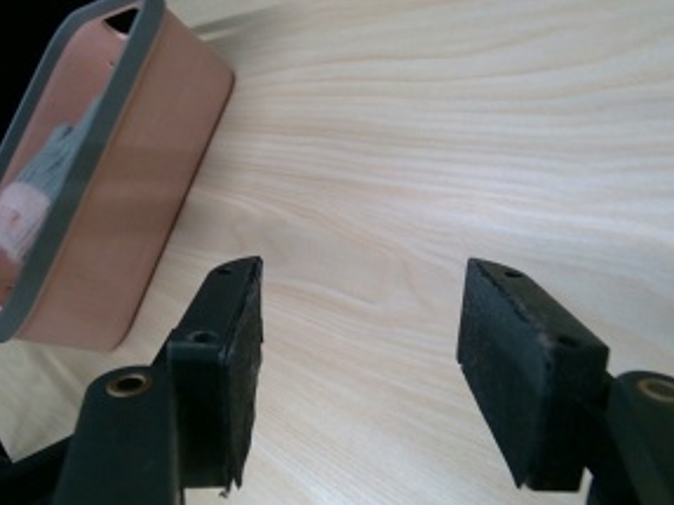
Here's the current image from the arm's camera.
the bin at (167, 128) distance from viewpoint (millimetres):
361
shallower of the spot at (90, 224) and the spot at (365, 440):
spot at (365, 440)
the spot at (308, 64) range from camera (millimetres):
348
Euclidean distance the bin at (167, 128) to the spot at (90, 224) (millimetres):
88
